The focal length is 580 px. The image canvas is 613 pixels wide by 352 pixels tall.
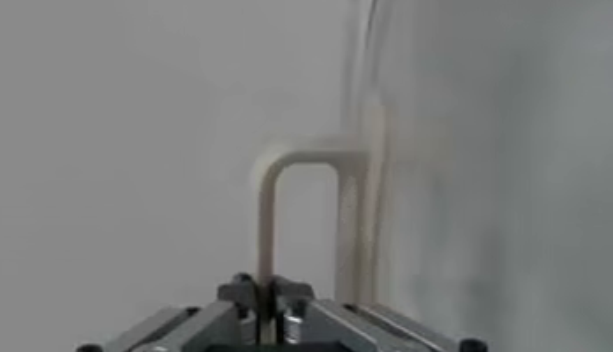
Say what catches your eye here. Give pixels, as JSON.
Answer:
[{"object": "glass lid", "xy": [582, 88]}]

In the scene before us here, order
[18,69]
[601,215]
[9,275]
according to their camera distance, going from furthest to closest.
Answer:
[9,275] > [18,69] > [601,215]

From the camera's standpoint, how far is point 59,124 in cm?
55.0

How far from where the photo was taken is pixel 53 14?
0.52m

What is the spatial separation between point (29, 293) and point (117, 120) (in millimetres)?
217

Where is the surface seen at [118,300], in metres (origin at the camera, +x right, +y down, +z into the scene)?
(-0.203, 0.134, 0.608)

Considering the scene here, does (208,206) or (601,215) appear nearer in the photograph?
(601,215)

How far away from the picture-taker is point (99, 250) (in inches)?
23.26

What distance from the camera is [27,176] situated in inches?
22.12

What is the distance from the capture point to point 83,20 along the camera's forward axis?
52.6cm

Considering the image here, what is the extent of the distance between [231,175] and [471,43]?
331 mm

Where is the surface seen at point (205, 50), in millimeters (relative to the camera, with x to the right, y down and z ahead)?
(-98, -121, 546)

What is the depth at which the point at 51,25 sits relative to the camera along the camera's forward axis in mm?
524

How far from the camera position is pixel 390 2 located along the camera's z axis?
17.75 inches

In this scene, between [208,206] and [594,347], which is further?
[208,206]

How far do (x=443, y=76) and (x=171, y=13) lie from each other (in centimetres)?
30.0

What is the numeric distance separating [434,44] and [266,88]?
241mm

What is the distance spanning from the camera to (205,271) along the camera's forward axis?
1.993ft
